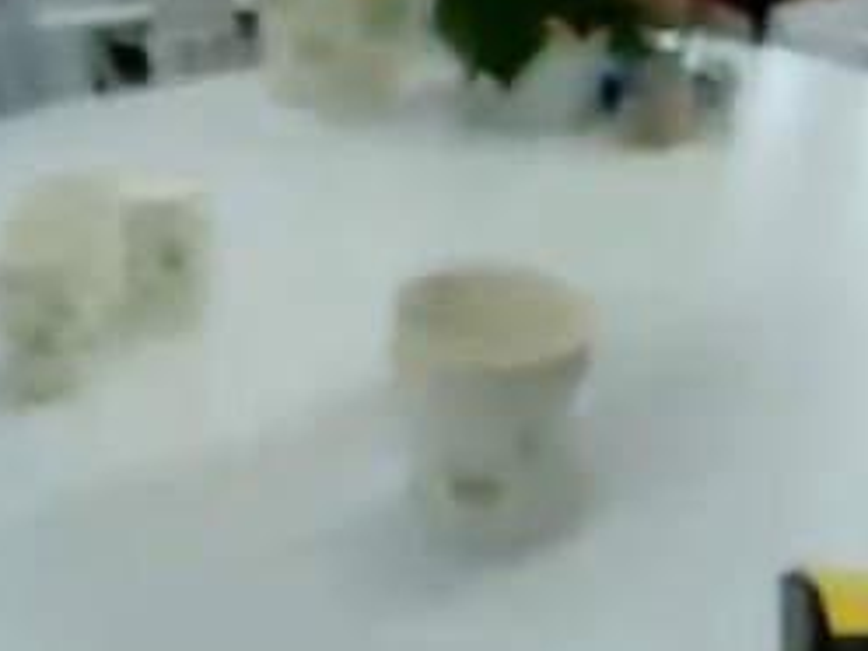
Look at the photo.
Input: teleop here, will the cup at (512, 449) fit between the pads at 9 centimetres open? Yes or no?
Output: yes
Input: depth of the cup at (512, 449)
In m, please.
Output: Looks like 0.250 metres.
